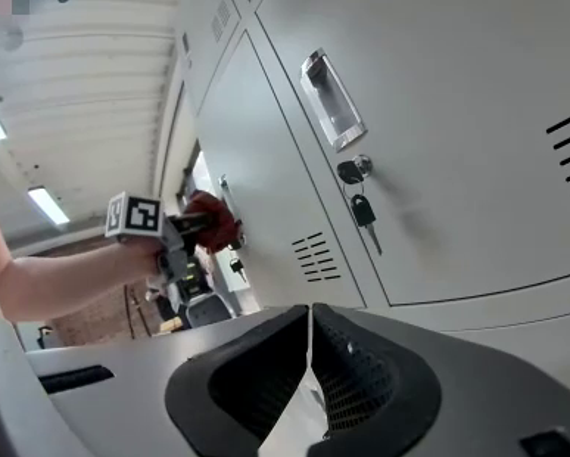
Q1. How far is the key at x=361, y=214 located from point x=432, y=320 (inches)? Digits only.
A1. 5.2

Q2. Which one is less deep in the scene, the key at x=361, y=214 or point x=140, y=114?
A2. key at x=361, y=214

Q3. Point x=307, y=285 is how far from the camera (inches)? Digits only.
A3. 13.0

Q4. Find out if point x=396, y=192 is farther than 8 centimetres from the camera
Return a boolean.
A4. true

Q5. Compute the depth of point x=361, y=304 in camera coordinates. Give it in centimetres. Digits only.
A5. 25.5

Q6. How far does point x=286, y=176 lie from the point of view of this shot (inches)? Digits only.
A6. 11.4

